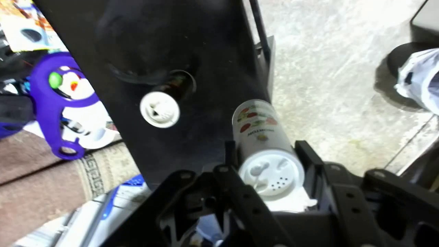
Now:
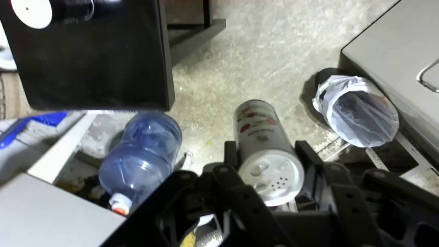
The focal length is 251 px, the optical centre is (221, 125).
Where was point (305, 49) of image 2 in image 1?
[367, 35]
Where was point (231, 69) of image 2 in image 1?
[291, 82]
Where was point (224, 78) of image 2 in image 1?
[286, 93]
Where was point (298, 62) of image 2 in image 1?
[362, 51]
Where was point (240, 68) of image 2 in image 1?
[300, 77]
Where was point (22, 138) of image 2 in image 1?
[116, 203]
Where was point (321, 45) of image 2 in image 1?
[385, 25]
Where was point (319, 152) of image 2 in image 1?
[411, 138]
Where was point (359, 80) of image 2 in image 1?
out of view
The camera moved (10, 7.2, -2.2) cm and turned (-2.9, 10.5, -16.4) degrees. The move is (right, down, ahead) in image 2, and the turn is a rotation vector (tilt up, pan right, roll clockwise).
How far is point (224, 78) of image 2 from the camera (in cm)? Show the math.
In image 1: (286, 93)
Lens distortion: small
Without the rotation = (286, 93) rotated by (2.9, -10.5, 16.4) degrees = (247, 94)
Parallax in x = 247 - 224 = 23 px
Pixels from centre = 247 - 221 = 26 px
Depth = (focal length · move right - pixels from centre · move ahead) / parallax = (251 · 10 - 26 · (-2.2)) / 23 = (2510 - (-57.2)) / 23 = 2567.2 / 23 = 111.6 cm
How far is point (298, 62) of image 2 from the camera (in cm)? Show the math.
In image 1: (362, 51)
Lens distortion: small
Without the rotation = (362, 51) rotated by (2.9, -10.5, 16.4) degrees = (324, 78)
Parallax in x = 324 - 298 = 26 px
Pixels from centre = 324 - 221 = 103 px
Depth = (focal length · move right - pixels from centre · move ahead) / parallax = (251 · 10 - 103 · (-2.2)) / 26 = (2510 - (-226.6)) / 26 = 2736.6 / 26 = 105.3 cm
